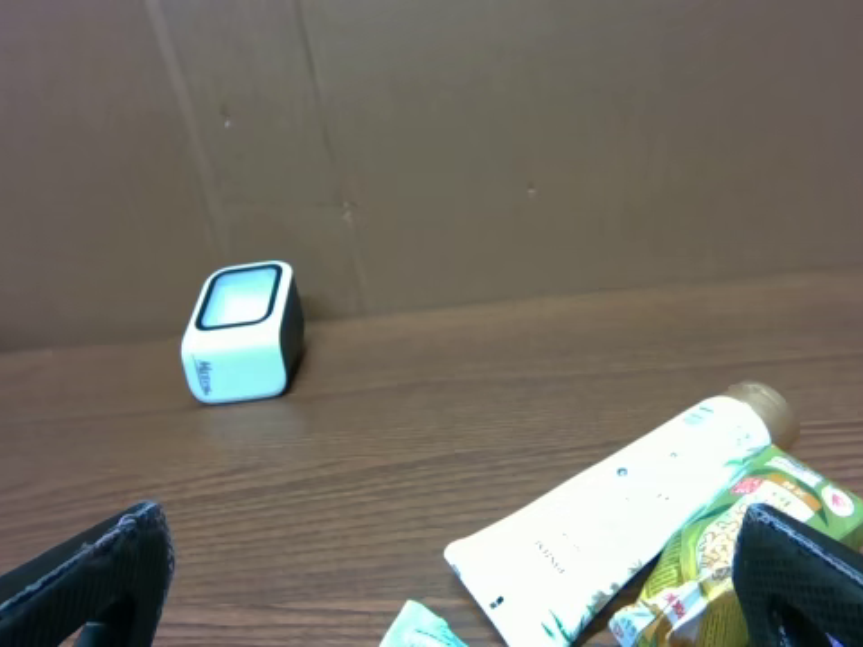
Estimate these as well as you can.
Operator: You're trying to reach the cream Pantene tube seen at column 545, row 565. Move left or right?
Robot: right
Operator: The packet seen at column 684, row 613 - right of the hand or not? Yes or no?
Robot: yes
Operator: how far is the cream Pantene tube in front of gripper along the direction its pointing
Answer in cm.
Robot: 13.9 cm
Operator: Vertically, in the gripper's view, how far is the cream Pantene tube from the jaws' center line, in cm?
Robot: down 15.7 cm
Operator: Using the camera on my hand, how far up or down is the packet seen at column 684, row 613 from where I point, in cm?
Robot: down 12.8 cm
Operator: Report the distance the packet seen at column 684, row 613 lies ahead of the fingertips along the gripper's heading. Answer in cm.
Robot: 8.8 cm
